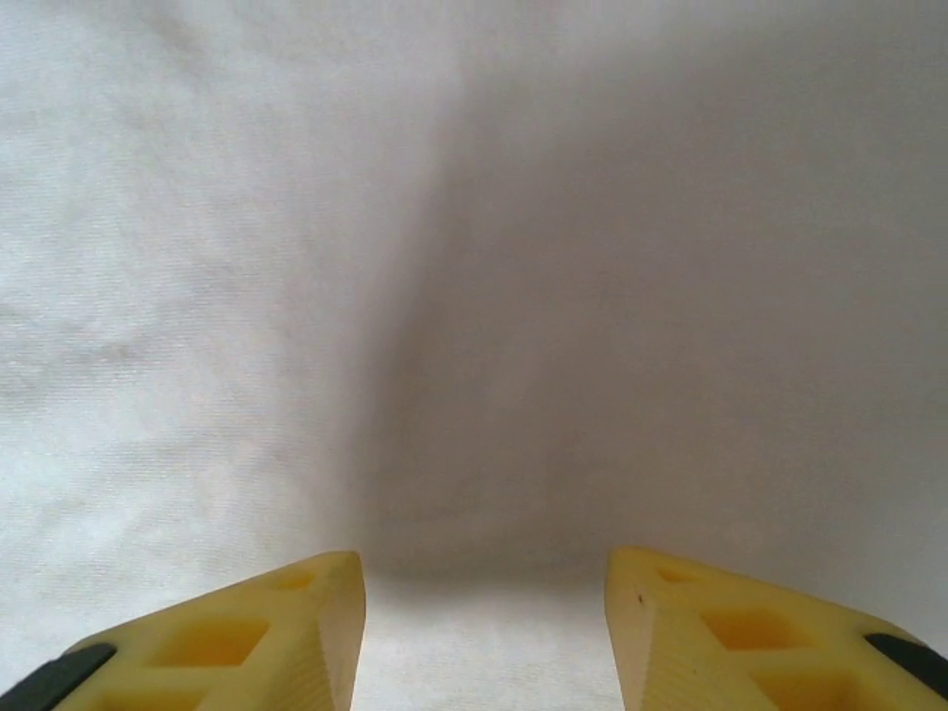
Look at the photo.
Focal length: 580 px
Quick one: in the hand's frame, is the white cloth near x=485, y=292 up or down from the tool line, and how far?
up by 4.0 cm
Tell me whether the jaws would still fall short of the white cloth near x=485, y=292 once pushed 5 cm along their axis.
no
